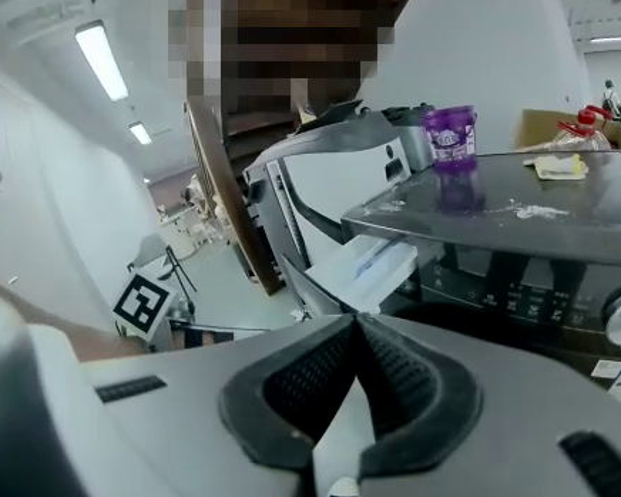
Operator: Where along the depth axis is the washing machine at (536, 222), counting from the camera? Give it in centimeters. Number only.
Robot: 17.6
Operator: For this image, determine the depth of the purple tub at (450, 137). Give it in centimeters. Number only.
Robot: 45.2
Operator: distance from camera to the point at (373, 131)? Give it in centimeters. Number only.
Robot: 65.0
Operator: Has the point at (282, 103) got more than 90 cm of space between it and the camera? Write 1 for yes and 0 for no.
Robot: 1
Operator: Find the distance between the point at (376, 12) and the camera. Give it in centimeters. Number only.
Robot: 93.2
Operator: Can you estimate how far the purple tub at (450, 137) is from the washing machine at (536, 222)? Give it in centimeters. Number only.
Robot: 40.3
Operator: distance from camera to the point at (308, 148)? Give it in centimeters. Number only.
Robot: 64.1
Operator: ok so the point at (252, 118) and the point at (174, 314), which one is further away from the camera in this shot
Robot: point at (252, 118)
